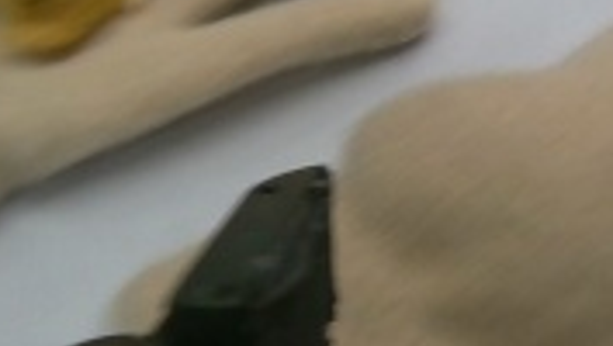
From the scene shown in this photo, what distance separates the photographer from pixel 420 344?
12.9 cm

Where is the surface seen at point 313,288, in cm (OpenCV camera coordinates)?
(0.1, 1.3, 8.5)

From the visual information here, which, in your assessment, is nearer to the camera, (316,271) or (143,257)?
(316,271)

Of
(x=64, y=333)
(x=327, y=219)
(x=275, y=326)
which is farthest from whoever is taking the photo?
(x=64, y=333)

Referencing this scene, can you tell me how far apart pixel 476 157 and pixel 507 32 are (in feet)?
0.22

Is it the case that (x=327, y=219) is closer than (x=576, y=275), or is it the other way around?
(x=327, y=219)

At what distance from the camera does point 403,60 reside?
0.618 feet

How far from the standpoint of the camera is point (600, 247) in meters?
0.12

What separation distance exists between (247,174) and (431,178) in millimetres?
55

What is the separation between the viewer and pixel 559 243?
0.416 feet

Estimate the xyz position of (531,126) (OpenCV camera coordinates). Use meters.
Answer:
(0.042, -0.009, 0.136)

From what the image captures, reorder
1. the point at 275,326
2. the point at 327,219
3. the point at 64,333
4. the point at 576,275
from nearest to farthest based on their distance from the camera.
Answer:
the point at 275,326 < the point at 327,219 < the point at 576,275 < the point at 64,333

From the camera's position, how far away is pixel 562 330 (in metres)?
0.12

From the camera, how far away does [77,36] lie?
0.18 metres

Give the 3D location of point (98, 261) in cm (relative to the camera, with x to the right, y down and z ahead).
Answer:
(-4.2, 1.9, 17.1)

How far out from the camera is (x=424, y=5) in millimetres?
185

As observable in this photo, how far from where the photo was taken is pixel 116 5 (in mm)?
187

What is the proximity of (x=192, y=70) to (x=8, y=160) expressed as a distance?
0.04 meters

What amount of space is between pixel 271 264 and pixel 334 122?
4.27 inches

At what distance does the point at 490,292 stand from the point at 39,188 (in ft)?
0.35

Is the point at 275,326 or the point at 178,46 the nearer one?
the point at 275,326

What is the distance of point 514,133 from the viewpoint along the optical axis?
0.446ft

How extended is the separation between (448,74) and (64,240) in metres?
0.10
